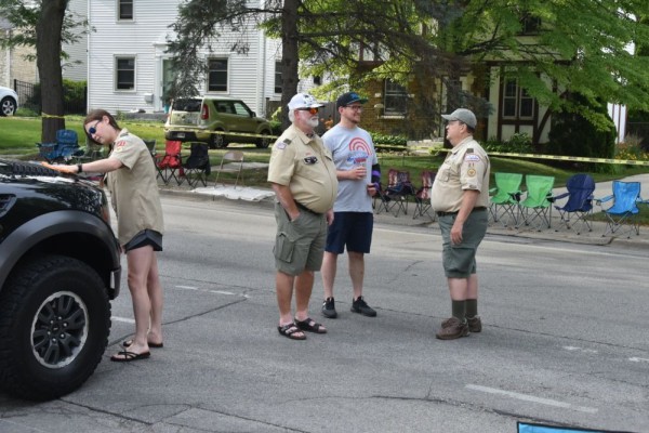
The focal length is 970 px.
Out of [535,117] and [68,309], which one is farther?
[535,117]

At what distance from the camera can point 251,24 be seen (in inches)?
1300

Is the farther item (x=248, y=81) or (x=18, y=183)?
(x=248, y=81)

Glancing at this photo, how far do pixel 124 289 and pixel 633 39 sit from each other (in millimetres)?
15857

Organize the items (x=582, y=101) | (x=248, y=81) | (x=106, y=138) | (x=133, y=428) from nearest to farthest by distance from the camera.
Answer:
(x=133, y=428) < (x=106, y=138) < (x=582, y=101) < (x=248, y=81)

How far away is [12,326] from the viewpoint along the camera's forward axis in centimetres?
536

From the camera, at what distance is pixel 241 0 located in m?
20.1

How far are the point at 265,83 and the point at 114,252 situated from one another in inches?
1309

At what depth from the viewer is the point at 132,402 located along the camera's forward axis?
5766 mm

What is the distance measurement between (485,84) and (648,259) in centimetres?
1468

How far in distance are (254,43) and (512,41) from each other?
58.4 feet

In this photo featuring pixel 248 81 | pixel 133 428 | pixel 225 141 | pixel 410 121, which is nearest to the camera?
pixel 133 428

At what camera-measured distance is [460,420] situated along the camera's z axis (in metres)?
5.62

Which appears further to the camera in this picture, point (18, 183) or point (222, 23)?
point (222, 23)

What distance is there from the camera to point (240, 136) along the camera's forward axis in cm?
3116

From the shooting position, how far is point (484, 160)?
7.52m

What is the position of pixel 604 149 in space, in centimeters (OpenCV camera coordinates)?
(793, -189, 2742)

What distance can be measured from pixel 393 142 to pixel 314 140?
24918mm

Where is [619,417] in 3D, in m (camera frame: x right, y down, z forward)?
(1.76, 1.20, 5.78)

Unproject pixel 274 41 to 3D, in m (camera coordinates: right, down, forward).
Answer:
(-1.99, -6.91, 38.28)

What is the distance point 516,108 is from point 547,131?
1442 millimetres

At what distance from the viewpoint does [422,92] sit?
19.8 meters

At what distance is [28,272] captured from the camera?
5.54 m
